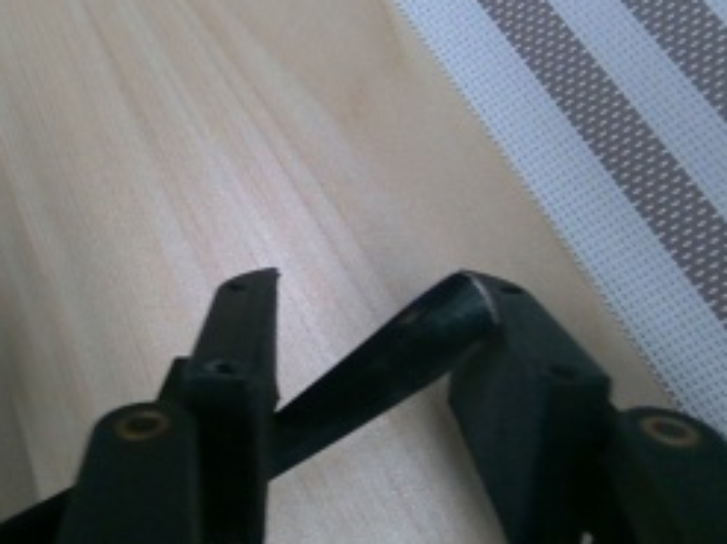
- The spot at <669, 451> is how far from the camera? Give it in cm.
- 6.7 cm.
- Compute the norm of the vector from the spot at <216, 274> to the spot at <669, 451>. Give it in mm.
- ~114 mm
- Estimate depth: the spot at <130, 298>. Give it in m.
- The spot at <130, 298> sits about 0.162 m away.
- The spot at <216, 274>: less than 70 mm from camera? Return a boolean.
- False
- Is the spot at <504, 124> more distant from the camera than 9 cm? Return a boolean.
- True
